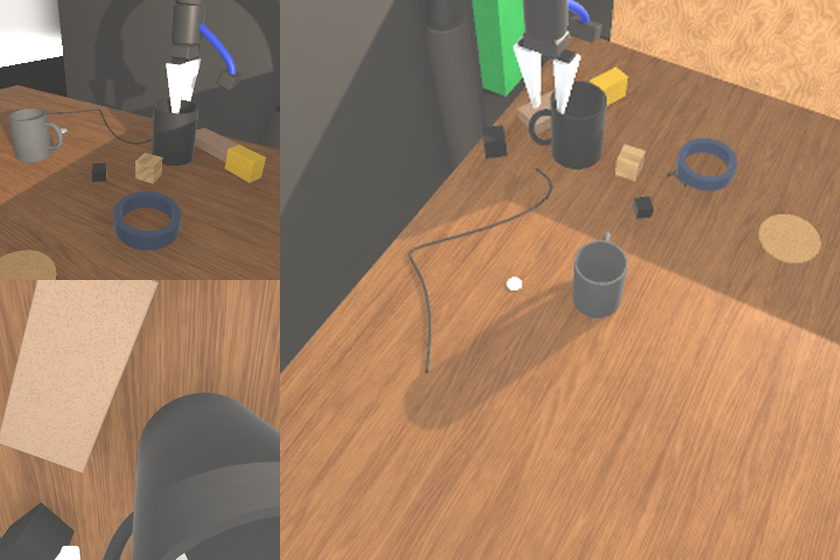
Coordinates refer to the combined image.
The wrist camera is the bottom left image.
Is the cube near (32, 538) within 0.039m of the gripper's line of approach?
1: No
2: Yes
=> 1
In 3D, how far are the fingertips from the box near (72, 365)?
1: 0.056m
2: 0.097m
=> 2
